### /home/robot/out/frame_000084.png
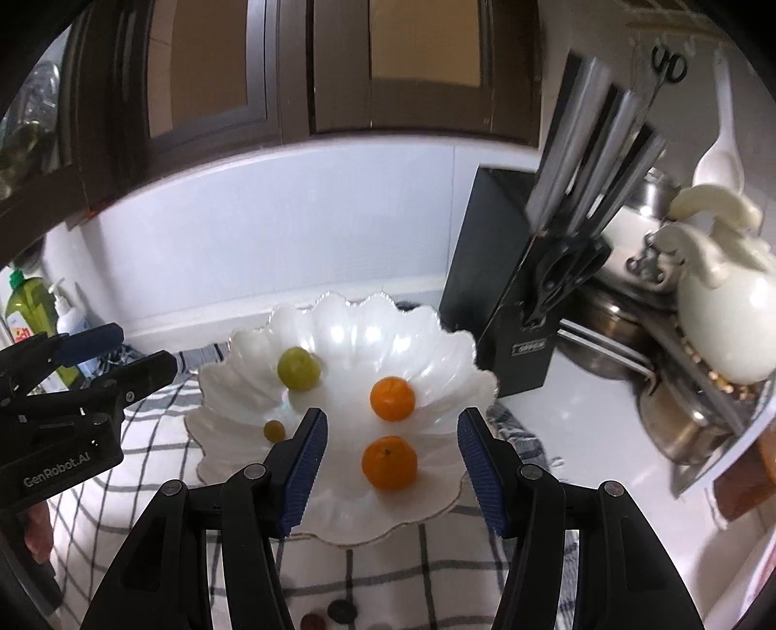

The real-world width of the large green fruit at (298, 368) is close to 5.0 cm.
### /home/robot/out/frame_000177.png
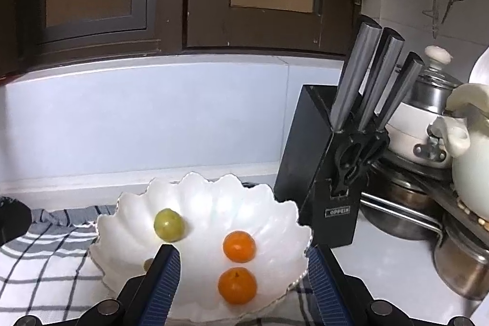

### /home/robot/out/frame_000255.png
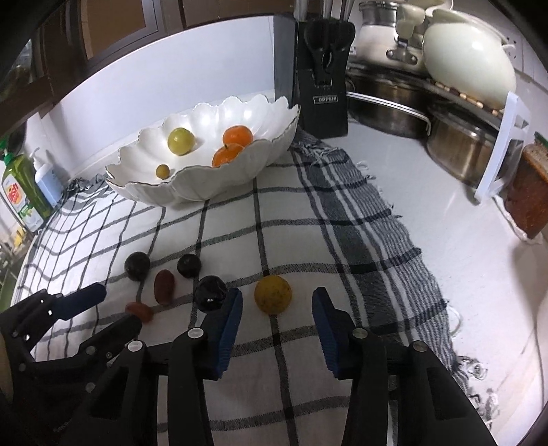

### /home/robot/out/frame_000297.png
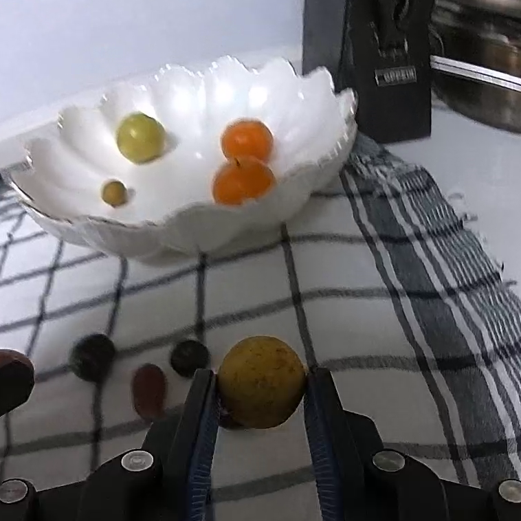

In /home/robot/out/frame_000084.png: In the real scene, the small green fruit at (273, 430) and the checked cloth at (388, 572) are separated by 16.6 cm, point to point.
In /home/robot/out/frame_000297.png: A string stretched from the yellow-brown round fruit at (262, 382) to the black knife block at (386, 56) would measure 32.5 cm.
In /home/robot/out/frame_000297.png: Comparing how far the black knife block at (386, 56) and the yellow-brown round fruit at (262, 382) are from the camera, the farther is the black knife block.
